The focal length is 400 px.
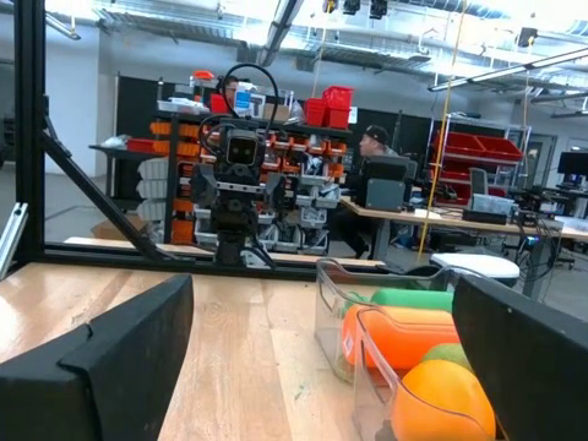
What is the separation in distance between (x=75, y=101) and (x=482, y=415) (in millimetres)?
5308

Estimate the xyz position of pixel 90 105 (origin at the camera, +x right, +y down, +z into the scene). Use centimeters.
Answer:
(-241.6, -135.4, 461.5)

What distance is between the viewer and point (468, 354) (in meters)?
0.098

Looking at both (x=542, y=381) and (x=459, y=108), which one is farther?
(x=459, y=108)

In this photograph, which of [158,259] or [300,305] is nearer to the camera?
[300,305]

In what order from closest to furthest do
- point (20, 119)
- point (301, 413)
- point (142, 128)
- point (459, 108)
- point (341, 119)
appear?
point (301, 413) < point (20, 119) < point (341, 119) < point (142, 128) < point (459, 108)

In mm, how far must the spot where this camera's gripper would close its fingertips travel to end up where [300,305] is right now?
561

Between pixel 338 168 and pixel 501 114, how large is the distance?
3.851m

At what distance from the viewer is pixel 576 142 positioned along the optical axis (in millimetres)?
5163

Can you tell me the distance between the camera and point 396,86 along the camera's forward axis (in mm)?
5055

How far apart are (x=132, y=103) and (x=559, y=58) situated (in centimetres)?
490.8

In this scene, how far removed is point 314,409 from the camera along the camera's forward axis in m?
0.403

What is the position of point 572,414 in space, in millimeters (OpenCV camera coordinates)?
(47, 33, 68)

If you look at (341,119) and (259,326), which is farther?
(341,119)

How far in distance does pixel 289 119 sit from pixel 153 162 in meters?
1.045

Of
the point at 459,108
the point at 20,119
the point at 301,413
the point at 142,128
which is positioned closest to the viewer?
the point at 301,413

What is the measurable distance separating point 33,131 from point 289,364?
1.817ft

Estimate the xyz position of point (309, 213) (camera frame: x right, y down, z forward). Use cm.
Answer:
(9.0, -4.0, 241.9)

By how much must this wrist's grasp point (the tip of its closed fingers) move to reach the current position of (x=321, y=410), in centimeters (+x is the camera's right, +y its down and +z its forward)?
(2.0, 17.5, 29.3)

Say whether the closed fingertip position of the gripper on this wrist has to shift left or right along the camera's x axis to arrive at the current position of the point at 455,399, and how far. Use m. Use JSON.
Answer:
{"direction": "right", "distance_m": 0.104}

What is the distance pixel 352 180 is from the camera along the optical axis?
101.76 inches

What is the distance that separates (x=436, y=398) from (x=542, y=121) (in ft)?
19.326

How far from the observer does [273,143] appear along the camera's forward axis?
230.6 centimetres

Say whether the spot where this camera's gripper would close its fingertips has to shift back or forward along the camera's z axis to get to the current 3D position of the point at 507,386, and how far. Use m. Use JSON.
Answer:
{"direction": "back", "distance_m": 0.025}

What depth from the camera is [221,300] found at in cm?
63.2

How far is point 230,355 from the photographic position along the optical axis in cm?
48.0

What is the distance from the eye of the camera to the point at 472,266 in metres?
2.025
